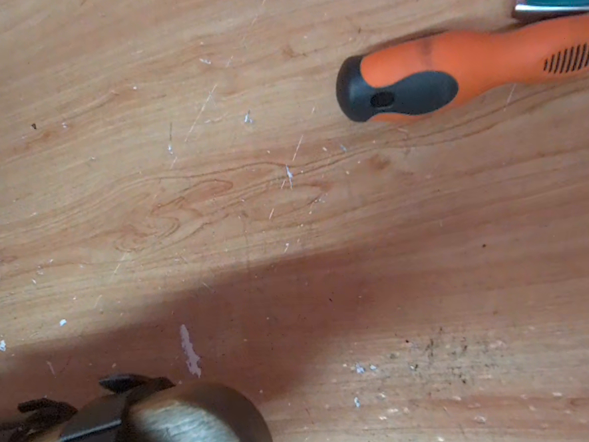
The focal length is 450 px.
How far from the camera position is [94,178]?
0.29 m

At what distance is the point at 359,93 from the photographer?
21.9 centimetres

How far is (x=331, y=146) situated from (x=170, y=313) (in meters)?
0.12

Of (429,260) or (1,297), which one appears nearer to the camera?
(429,260)

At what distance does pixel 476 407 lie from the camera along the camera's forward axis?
0.636 ft

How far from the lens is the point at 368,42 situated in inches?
10.12

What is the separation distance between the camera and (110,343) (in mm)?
251

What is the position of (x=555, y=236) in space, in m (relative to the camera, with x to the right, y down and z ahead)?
(0.112, 0.008, 0.205)

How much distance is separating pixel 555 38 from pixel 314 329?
156 millimetres

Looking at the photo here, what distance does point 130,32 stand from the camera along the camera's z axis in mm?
311

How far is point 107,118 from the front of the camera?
29.7 centimetres

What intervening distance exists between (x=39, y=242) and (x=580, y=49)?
310 millimetres

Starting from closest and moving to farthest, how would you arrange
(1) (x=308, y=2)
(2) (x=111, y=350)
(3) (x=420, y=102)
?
(3) (x=420, y=102), (2) (x=111, y=350), (1) (x=308, y=2)

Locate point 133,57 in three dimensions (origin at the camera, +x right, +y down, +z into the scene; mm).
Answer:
(-109, -99, 304)

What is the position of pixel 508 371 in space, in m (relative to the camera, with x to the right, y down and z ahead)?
(0.091, 0.062, 0.195)

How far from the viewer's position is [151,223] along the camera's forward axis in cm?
26.6

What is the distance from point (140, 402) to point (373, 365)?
0.11 meters

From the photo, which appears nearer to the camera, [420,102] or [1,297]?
[420,102]

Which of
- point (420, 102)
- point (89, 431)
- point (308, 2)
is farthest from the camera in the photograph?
point (308, 2)

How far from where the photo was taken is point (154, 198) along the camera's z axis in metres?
0.27

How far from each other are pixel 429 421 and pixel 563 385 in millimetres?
55

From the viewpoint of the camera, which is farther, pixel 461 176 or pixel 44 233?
pixel 44 233

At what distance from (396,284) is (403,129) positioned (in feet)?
0.24
